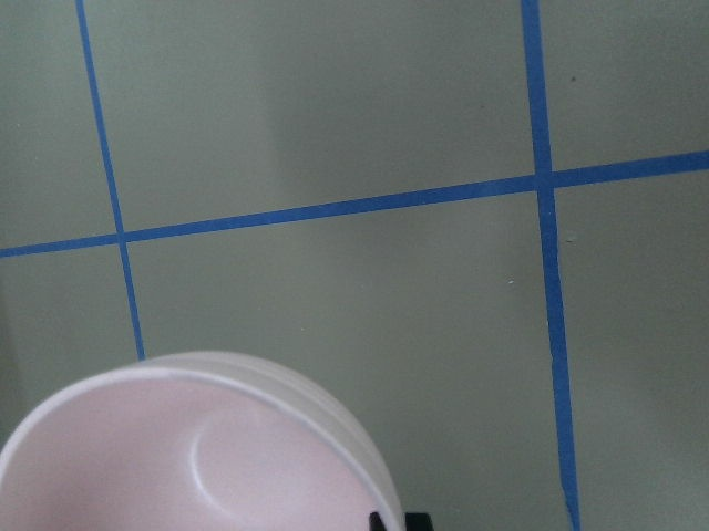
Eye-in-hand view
Now find how far point (19, 105) is from point (52, 233).
(A) 30 cm
(B) 14 cm
B
Now find how far point (95, 37) is from point (644, 476).
(A) 37 cm
(B) 25 cm
(C) 57 cm
(D) 16 cm
C
Now find how far point (174, 204) is from point (445, 174).
(A) 25 cm
(B) 16 cm
(C) 10 cm
A
Depth reading at point (19, 105)?
(A) 12 cm
(B) 54 cm
(C) 6 cm
(D) 25 cm
B
